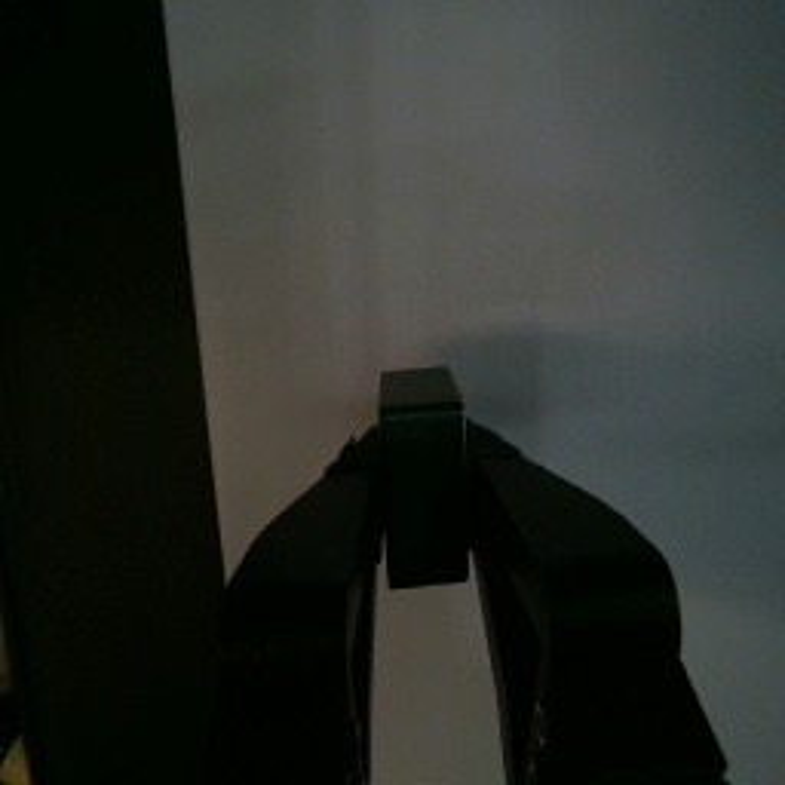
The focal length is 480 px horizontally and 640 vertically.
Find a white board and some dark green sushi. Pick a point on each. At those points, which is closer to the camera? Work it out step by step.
White board: pixel (568, 185), depth ≈ 15.1 cm
Dark green sushi: pixel (427, 467), depth ≈ 10.7 cm
Compare the depths: 10.7 < 15.1
Closer to the camera: dark green sushi
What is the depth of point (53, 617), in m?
0.201
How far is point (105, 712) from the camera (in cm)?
20.7
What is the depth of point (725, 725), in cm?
17.7
